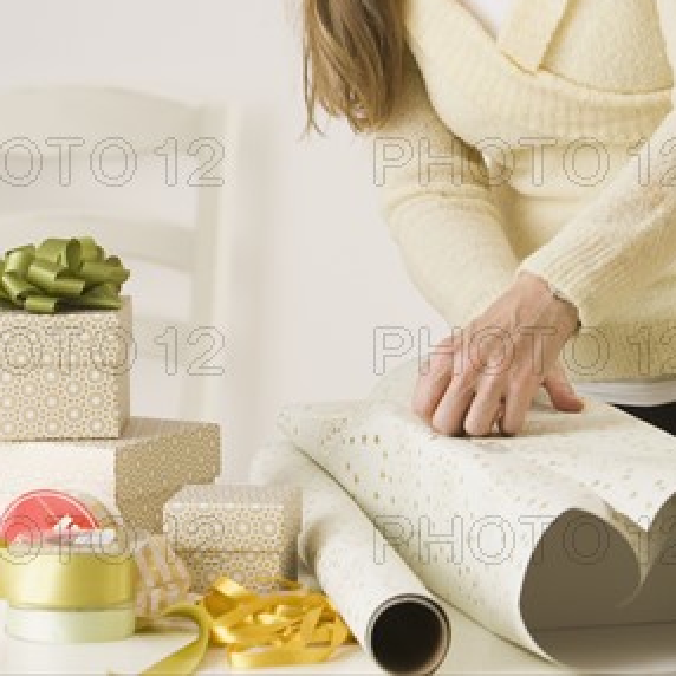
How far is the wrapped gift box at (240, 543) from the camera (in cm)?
295.5
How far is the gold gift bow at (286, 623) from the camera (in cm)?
287.7
